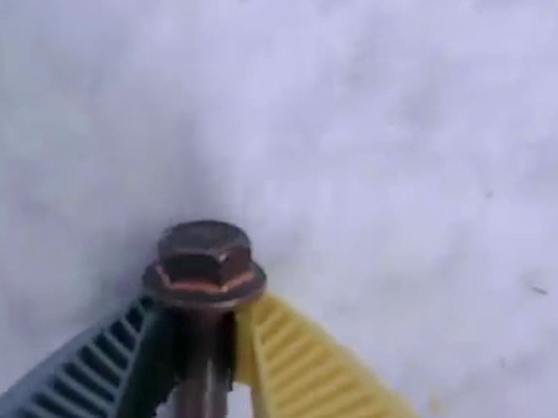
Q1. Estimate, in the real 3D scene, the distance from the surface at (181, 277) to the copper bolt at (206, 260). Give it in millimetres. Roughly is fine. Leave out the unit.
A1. 6

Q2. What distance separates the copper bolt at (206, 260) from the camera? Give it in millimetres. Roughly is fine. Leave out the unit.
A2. 108

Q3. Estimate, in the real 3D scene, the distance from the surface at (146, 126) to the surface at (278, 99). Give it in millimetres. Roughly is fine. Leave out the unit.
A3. 24

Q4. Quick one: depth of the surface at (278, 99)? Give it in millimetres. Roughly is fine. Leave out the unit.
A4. 119

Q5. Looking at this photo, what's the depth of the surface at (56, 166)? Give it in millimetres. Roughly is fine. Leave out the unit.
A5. 114

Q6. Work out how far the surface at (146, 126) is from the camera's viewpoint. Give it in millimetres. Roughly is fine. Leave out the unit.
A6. 115

